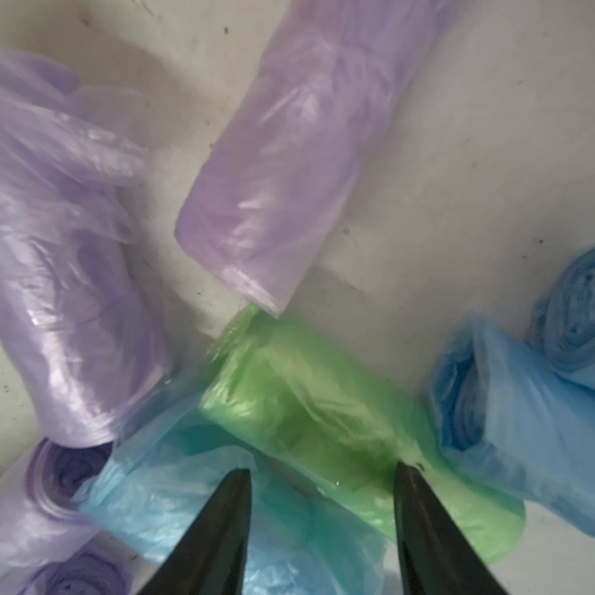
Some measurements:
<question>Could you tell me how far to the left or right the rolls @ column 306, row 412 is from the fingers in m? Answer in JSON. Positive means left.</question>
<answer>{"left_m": 0.005}</answer>
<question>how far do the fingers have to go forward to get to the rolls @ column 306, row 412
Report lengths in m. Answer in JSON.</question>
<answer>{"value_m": 0.009}</answer>
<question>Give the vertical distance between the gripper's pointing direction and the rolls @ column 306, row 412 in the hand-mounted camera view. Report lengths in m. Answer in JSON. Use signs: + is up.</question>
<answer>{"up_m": 0.018}</answer>
